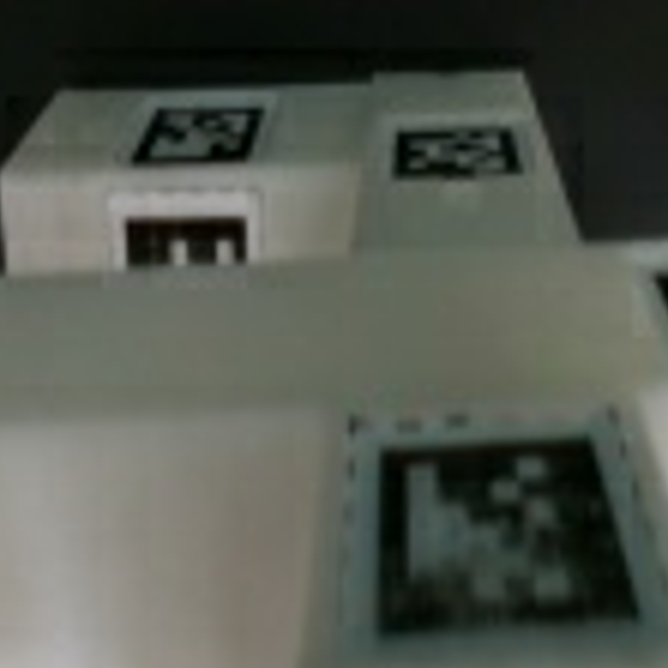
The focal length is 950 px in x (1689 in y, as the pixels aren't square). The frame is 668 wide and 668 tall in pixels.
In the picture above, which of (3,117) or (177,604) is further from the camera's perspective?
(3,117)

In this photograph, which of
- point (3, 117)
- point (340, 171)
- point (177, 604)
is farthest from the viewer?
point (3, 117)

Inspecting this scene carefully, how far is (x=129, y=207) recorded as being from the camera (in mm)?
144

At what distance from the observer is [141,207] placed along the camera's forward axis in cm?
14.4

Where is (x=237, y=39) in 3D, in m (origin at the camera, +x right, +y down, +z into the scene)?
(-0.019, -0.033, 0.192)

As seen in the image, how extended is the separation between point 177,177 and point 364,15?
5.9 cm

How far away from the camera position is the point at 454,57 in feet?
0.62

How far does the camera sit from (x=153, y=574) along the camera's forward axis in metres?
0.10

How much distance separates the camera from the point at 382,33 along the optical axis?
7.47 inches

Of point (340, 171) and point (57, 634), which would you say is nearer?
point (57, 634)

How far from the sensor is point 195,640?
0.10 meters

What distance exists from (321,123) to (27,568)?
68 mm

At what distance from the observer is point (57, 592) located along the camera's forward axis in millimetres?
98

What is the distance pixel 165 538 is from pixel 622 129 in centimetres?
12.5

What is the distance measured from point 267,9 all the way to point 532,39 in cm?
5.3

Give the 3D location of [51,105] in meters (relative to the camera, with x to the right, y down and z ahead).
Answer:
(-0.053, -0.024, 0.187)

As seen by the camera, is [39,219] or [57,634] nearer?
[57,634]

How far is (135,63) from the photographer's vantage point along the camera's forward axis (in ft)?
0.64

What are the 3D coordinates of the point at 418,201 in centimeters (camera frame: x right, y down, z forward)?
(1.1, -1.0, 12.8)

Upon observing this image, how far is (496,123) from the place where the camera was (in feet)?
0.48

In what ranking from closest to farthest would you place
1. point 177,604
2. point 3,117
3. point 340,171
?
point 177,604 → point 340,171 → point 3,117

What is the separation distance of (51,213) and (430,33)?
7.8cm
